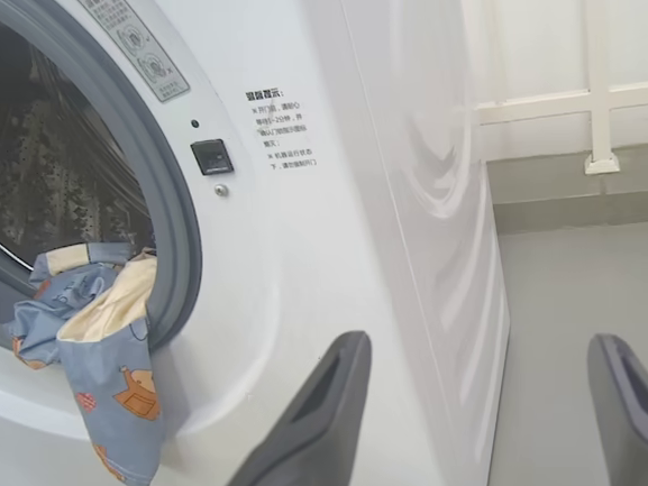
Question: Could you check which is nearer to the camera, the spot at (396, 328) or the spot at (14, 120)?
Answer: The spot at (396, 328)

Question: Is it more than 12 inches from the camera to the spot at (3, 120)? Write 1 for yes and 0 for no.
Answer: 1

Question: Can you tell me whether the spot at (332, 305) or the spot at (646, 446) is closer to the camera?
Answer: The spot at (646, 446)

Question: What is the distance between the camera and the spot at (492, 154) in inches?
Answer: 52.1 inches

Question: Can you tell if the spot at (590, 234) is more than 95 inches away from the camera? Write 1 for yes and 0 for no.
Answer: 0

